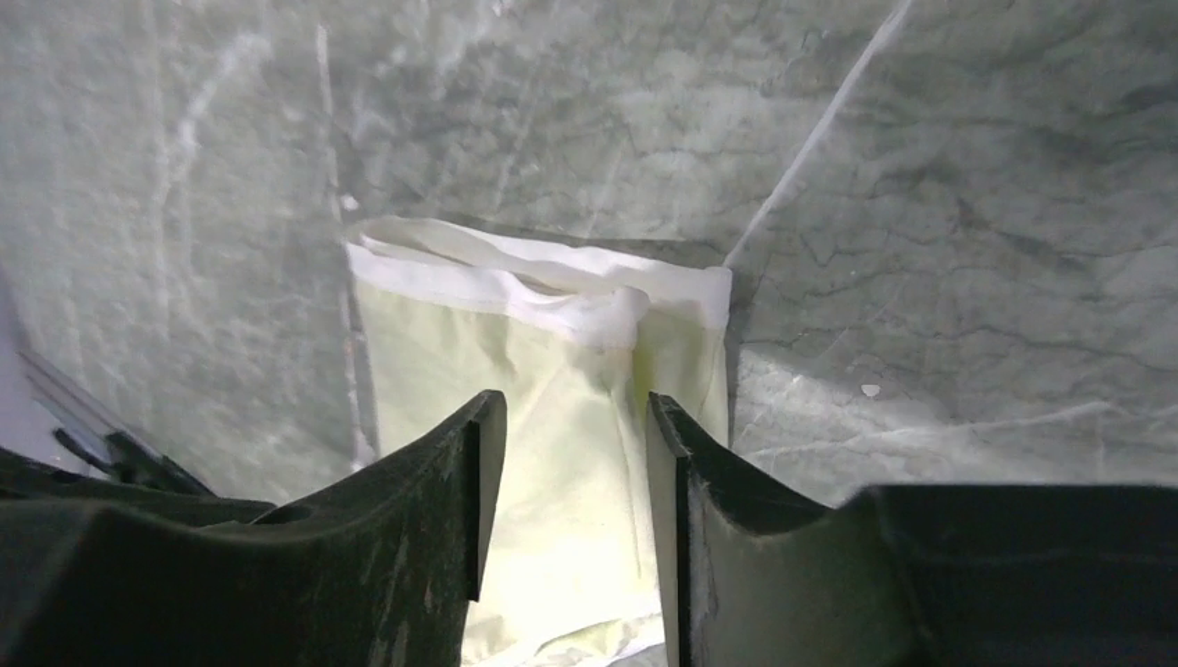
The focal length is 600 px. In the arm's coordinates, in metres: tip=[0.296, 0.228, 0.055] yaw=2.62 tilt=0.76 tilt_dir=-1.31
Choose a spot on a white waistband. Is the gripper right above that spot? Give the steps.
White waistband: at (528, 278)
Spot straight below the gripper: (659, 352)
Gap right in the image ≈ -0.048 m
Gap up in the image ≈ 0.016 m
Image right, in the arm's axes = (cos(yaw), sin(yaw)) = (cos(2.62), sin(2.62)) = (-0.867, 0.498)
Image up, in the arm's axes = (-sin(yaw), cos(yaw)) = (-0.498, -0.867)
Move = gap right × image right + gap up × image up = -0.048 × (-0.867, 0.498) + 0.016 × (-0.498, -0.867) = (0.034, -0.038) m
Target = tip + move = (0.296, 0.228) + (0.034, -0.038) = (0.330, 0.190) m
Distance to move = √(0.034² + (-0.038)²) = 0.051 m
Lined up (within 0.02 m)? 0.051 ≥ 0.02, so no
